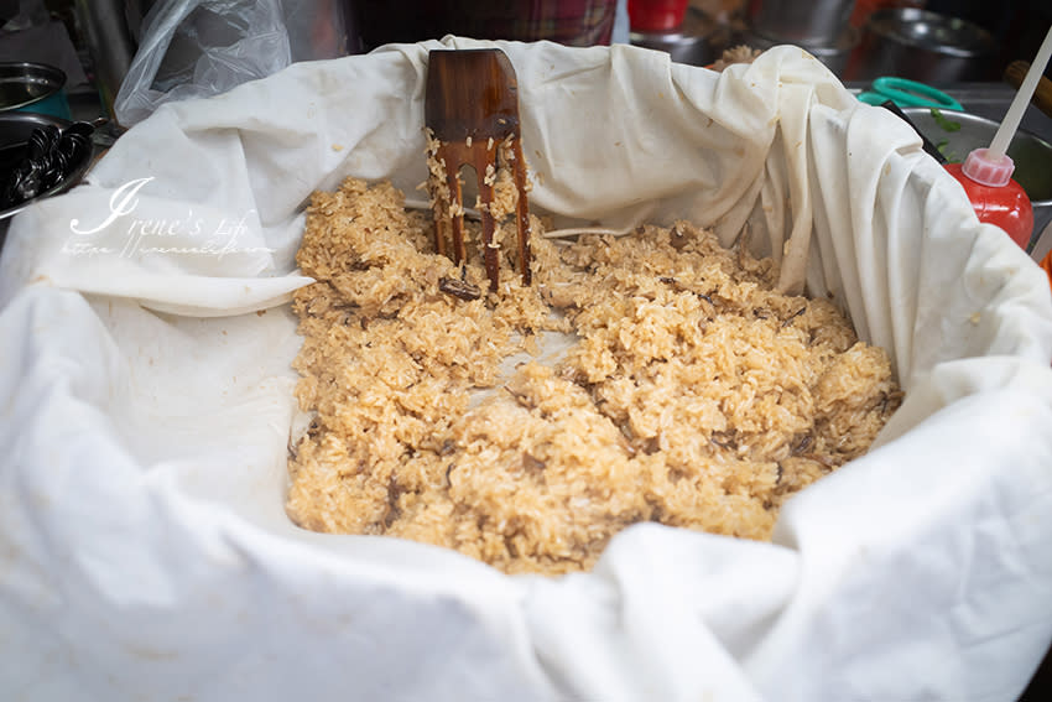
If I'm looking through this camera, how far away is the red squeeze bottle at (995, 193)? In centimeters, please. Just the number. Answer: 60.1
